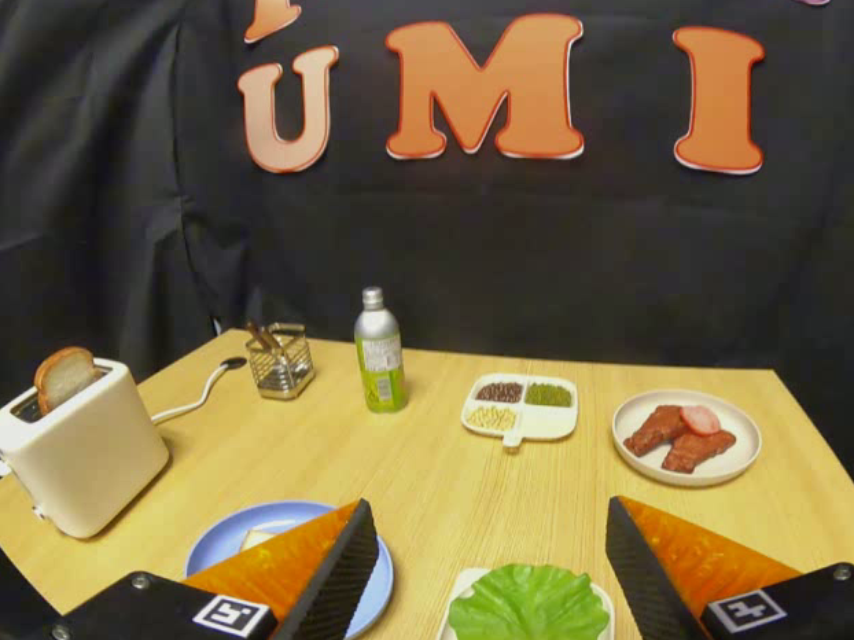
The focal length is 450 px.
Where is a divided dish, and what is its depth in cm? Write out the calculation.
Location: (521, 408)
Edges: (462, 410), (578, 410)
Span in the image = 578 - 462 = 116 px
Physical span ≈ 16.6 cm
Distance from the camera = focal length × physical span / span in the image = 450 × 16.6 / 116 = 64.4 cm
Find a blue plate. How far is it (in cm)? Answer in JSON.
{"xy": [249, 532], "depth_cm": 36.1}
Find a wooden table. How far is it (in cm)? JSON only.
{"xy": [427, 470], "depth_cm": 51.9}
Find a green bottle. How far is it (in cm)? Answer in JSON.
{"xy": [379, 353], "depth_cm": 60.2}
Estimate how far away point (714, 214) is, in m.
0.690
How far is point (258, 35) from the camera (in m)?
0.775
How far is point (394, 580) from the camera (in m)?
0.349
